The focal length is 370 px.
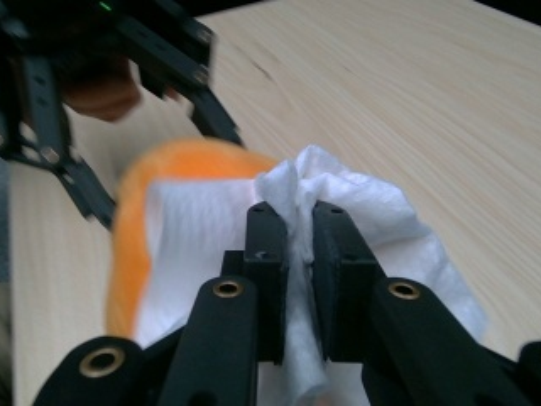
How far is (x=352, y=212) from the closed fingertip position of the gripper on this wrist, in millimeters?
22

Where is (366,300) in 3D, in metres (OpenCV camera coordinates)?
(0.019, 0.019, 0.074)

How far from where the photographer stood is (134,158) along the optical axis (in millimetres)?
313

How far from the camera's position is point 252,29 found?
480 millimetres

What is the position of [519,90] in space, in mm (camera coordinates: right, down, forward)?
(241, -109, 363)

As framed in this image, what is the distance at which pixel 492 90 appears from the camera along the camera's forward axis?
0.365 meters

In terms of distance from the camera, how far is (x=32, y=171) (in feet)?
1.002

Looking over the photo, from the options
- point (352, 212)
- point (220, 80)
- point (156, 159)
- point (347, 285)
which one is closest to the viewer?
point (347, 285)

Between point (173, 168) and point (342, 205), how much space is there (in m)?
0.059

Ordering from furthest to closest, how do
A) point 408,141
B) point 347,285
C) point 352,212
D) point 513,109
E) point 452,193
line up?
point 513,109 > point 408,141 > point 452,193 > point 352,212 > point 347,285

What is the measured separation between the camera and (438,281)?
0.369 ft

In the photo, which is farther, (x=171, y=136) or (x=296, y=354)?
(x=171, y=136)

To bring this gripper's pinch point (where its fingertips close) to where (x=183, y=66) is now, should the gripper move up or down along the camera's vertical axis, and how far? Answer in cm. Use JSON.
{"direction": "up", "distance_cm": 7.1}

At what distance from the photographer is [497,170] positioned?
0.289m

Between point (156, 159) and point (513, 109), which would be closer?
point (156, 159)

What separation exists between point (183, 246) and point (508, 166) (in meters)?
0.286

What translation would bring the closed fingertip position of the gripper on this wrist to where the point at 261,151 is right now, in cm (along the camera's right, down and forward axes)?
(-1.3, -5.0, 19.9)

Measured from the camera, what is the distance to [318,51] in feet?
1.410

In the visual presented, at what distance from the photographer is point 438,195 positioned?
27.3cm

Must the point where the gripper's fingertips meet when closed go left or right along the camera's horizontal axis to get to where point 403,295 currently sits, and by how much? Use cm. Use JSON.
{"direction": "right", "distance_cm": 2.0}

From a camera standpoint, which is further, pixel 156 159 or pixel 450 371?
pixel 156 159

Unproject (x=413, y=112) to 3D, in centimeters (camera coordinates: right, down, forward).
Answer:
(13.2, -8.3, 34.4)

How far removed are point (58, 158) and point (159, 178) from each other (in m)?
0.058

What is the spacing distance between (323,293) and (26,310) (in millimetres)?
218

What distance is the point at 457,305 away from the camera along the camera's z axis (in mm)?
109

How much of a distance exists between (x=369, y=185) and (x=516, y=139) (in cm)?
26.3

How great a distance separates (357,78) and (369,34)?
10.9 centimetres
